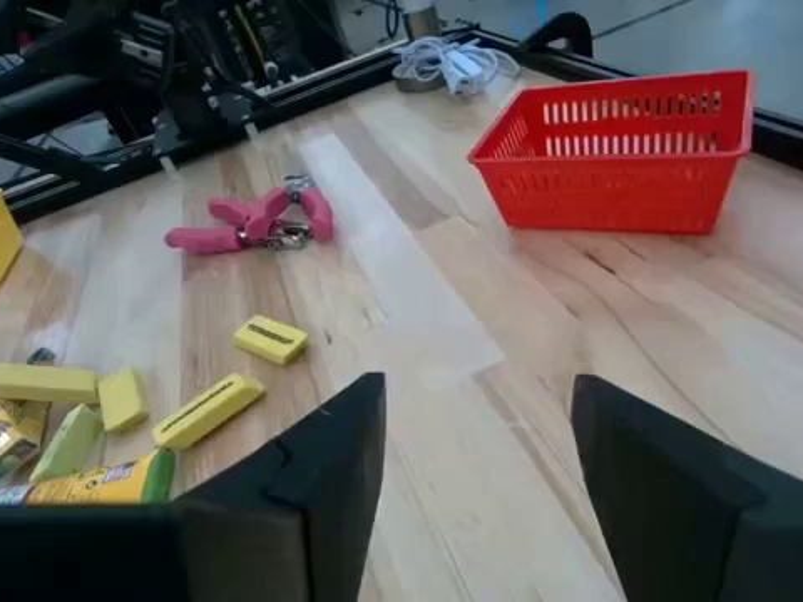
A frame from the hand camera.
> Which edge of the photo, left or right, is the yellow eraser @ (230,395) nearer to?
left
> Taking x to grow rightward, would the offset dx = x_centre - x_object for the yellow eraser be negative or positive?
positive
> Where, left or right, would the pale yellow rectangular eraser-like block @ (35,383) be in a left-right mirrored copy of the picture?
right
